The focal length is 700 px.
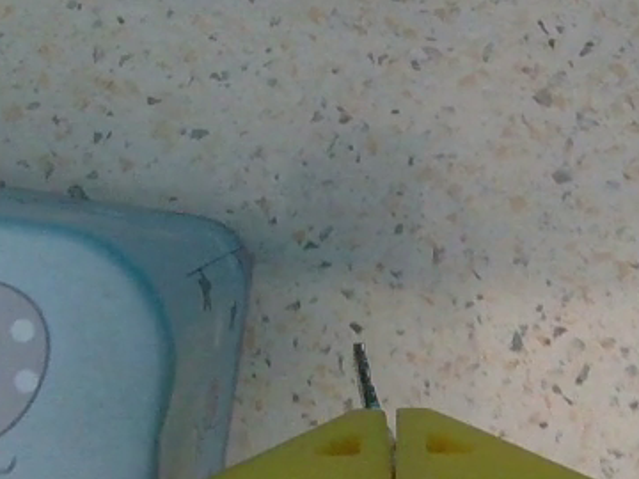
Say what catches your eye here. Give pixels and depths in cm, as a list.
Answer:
- key (364,376): 14.7 cm

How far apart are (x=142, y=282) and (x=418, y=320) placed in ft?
0.28

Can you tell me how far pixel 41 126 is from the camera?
0.15 metres

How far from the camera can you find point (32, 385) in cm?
7.4

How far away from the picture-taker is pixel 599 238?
14.6 centimetres

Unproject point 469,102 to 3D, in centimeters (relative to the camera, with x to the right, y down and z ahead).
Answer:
(3.2, -2.9, 14.5)

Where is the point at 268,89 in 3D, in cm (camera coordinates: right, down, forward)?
(-1.1, -3.2, 14.7)

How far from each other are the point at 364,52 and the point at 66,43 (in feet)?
0.21

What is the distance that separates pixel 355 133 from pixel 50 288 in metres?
0.09

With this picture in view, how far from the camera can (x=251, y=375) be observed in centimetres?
15.2

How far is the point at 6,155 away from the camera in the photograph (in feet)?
0.49

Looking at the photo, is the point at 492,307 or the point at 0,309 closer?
the point at 0,309

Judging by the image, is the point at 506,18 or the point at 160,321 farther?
the point at 506,18

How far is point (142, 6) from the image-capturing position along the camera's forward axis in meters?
0.15

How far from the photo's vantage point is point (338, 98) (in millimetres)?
146

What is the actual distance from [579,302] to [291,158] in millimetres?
69

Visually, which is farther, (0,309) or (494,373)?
(494,373)

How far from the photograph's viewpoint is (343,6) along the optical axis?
0.475 ft
